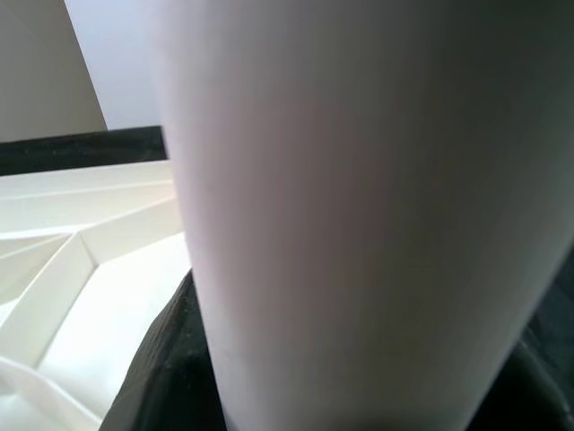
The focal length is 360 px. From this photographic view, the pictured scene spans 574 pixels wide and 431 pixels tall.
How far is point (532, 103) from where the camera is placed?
0.039m

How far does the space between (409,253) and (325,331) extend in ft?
0.056

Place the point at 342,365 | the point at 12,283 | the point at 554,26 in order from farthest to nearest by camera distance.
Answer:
the point at 12,283, the point at 342,365, the point at 554,26

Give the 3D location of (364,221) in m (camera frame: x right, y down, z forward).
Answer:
(0.010, 0.001, 0.044)

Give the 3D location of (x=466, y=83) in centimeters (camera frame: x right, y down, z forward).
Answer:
(1.9, -1.3, 3.7)

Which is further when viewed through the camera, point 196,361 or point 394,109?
point 196,361

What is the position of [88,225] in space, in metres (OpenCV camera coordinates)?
(-0.161, 0.012, 0.292)

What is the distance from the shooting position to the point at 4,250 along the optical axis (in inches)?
10.52

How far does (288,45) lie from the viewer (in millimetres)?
37

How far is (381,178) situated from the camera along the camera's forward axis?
42mm

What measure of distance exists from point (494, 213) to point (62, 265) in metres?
0.278

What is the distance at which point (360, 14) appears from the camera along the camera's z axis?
35 mm

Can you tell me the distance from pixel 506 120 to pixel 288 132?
0.079 ft

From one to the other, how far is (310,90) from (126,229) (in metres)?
0.288

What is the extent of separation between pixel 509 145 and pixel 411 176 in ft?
0.038

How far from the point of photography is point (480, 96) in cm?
3.8

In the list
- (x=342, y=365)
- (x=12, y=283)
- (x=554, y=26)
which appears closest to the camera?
(x=554, y=26)

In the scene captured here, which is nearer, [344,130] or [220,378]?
[344,130]

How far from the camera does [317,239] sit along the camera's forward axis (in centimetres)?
4.6

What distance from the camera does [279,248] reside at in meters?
0.047

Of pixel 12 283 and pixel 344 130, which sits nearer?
pixel 344 130

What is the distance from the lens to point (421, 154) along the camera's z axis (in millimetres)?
40
